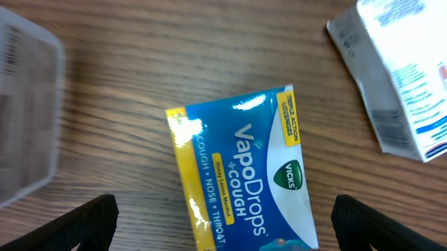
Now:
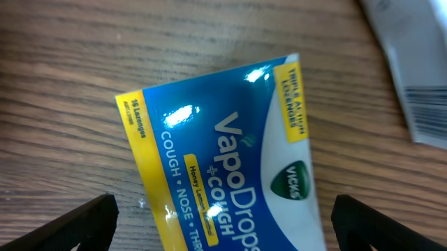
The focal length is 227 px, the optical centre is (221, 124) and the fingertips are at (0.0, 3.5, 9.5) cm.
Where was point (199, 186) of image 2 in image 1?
[222, 177]
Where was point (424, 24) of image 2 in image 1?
[377, 69]
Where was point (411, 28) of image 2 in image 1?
[370, 71]
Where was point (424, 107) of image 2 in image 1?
[385, 125]
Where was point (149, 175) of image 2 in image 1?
[185, 167]
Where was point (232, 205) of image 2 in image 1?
[245, 192]
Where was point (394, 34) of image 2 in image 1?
[360, 74]
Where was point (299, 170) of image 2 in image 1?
[294, 167]
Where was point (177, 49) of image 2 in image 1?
[205, 79]
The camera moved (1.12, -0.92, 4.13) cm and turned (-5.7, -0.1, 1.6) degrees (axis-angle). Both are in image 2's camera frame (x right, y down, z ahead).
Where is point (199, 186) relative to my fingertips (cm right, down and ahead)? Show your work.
Same point in image 1: (222, 177)
Lens distortion: small
With the camera's turn undone = (222, 177) rotated by (5.7, 0.1, -1.6) degrees = (224, 154)
Parallax in y = 154 - 186 = -32 px
Pixels from centre = 154 - 124 = 30 px
Depth = (focal length * move down - pixels from centre * move ahead) / parallax = (227 * (-0.92) - 30 * 4.13) / (-32) = (-208.84 - 123.9) / (-32) = -332.74 / (-32) = 10.4 cm
Right of the camera = (x - centre x) * depth / focal length = (199 - 221) * 10.4 / 227 = -1.0 cm
Down from the camera = (y - centre y) * depth / focal length = (186 - 124) * 10.4 / 227 = 2.8 cm
Offset = (right, down, depth) - fingertips = (-1.0, 2.8, 10.4) - (0.0, 3.5, 9.5) = (-1.0, -0.7, 0.9) cm
Between the fingers? maybe
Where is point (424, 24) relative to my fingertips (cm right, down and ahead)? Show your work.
Same point in image 1: (377, 69)
Lens distortion: small
With the camera's turn undone = (377, 69) rotated by (5.7, 0.1, -1.6) degrees = (380, 40)
Parallax in x = 380 - 424 = -44 px
Pixels from centre = 380 - 221 = 159 px
Depth = (focal length * move right - pixels from centre * move ahead) / parallax = (227 * 1.12 - 159 * 4.13) / (-44) = (254.24 - 656.67) / (-44) = -402.43 / (-44) = 9.1 cm
Right of the camera = (x - centre x) * depth / focal length = (424 - 221) * 9.1 / 227 = 8.1 cm
Down from the camera = (y - centre y) * depth / focal length = (24 - 124) * 9.1 / 227 = -4.0 cm
Offset = (right, down, depth) - fingertips = (8.1, -4.0, 9.1) - (0.0, 3.5, 9.5) = (8.1, -7.5, -0.4) cm
Between the fingers? no
